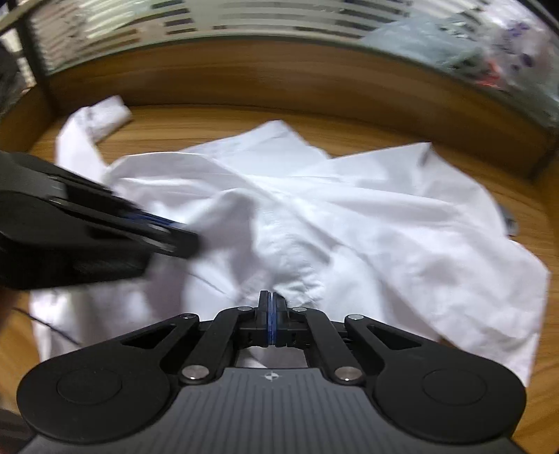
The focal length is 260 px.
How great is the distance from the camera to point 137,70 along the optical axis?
28.0 centimetres

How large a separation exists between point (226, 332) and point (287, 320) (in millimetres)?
30

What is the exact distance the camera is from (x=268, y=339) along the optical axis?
0.292 ft

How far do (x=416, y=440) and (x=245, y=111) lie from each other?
38.4cm

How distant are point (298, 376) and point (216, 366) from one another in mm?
20

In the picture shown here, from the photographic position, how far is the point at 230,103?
0.336m

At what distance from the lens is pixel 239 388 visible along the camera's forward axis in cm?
5.1

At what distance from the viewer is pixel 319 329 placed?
0.082m

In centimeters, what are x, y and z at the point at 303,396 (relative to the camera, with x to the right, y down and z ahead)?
(0.4, 3.3, 4.9)

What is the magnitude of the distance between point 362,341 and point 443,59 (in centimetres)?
38.5

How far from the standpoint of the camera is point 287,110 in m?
0.341

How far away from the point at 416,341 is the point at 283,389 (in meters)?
0.046

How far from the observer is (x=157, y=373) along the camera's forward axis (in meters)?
0.051

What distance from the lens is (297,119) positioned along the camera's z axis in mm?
326

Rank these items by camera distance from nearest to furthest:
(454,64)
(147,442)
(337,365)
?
(147,442), (337,365), (454,64)

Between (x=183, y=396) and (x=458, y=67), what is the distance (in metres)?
0.440

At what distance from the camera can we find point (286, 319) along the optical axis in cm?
9.8

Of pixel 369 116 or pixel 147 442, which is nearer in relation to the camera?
pixel 147 442

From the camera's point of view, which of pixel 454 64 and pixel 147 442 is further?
pixel 454 64

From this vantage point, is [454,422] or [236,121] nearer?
[454,422]

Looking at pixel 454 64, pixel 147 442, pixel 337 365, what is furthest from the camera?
pixel 454 64

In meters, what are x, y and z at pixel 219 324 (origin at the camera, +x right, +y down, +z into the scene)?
(-0.021, 0.028, 0.082)

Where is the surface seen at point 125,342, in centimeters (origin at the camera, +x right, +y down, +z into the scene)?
(-4.8, 3.1, 6.4)
